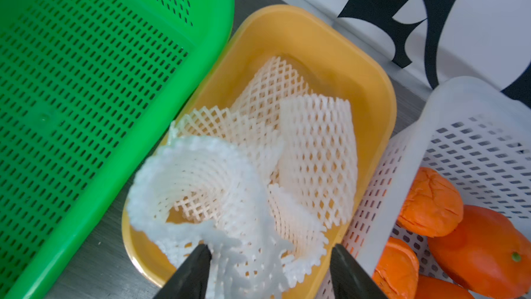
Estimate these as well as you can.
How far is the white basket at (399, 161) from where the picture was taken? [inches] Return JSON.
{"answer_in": 5.7}
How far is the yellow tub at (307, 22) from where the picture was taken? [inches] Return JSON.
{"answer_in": 7.4}
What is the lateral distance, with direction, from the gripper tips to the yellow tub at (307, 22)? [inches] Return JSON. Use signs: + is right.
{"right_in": 1.2}
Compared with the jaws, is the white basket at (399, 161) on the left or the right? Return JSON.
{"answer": "right"}
